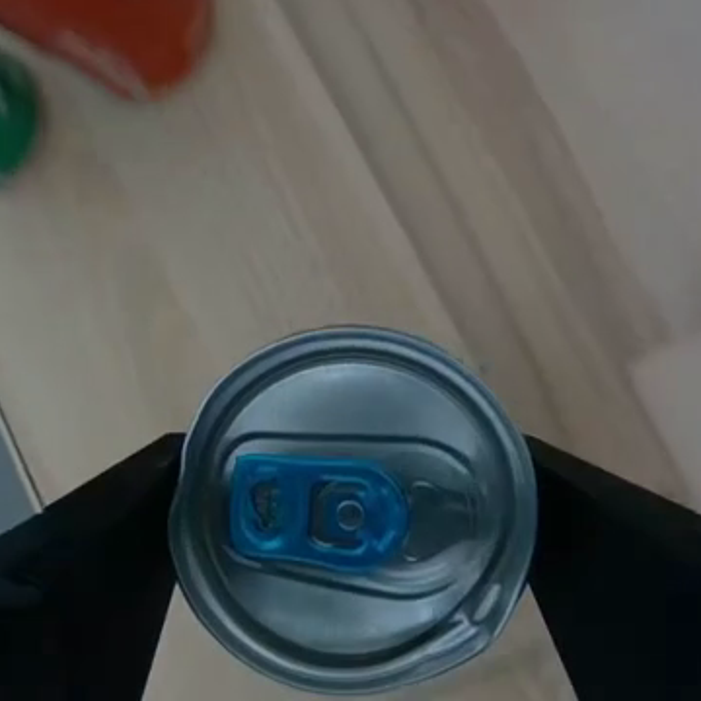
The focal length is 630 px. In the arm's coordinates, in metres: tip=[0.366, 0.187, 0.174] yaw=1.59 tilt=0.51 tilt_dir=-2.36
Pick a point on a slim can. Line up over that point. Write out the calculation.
Slim can: pixel (355, 515)
Spot straight below the gripper: (354, 466)
Gap right in the image ≈ 0.007 m
Gap up in the image ≈ -0.003 m
Image right, in the arm's axes = (cos(yaw), sin(yaw)) = (cos(1.59), sin(1.59)) = (-0.019, 1.000)
Image up, in the arm's axes = (-sin(yaw), cos(yaw)) = (-1.000, -0.019)
Move = gap right × image right + gap up × image up = 0.007 × (-0.019, 1.000) + (-0.003) × (-1.000, -0.019) = (0.003, 0.007) m
Goal = tip + move = (0.366, 0.187) + (0.003, 0.007) = (0.369, 0.194) m
Distance to move = √(0.003² + 0.007²) = 0.008 m
Lined up before moving (within 0.02 m)? 0.008 < 0.02, so yes
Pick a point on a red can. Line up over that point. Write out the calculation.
Red can: pixel (133, 41)
Spot straight below the gripper: (354, 466)
Gap right in the image ≈ -0.101 m
Gap up in the image ≈ 0.129 m
Image right, in the arm's axes = (cos(yaw), sin(yaw)) = (cos(1.59), sin(1.59)) = (-0.019, 1.000)
Image up, in the arm's axes = (-sin(yaw), cos(yaw)) = (-1.000, -0.019)
Move = gap right × image right + gap up × image up = -0.101 × (-0.019, 1.000) + 0.129 × (-1.000, -0.019) = (-0.127, -0.103) m
Goal = tip + move = (0.366, 0.187) + (-0.127, -0.103) = (0.239, 0.084) m
Distance to move = √((-0.127)² + (-0.103)²) = 0.164 m
Lined up before moving (within 0.02 m)? 0.164 ≥ 0.02, so no
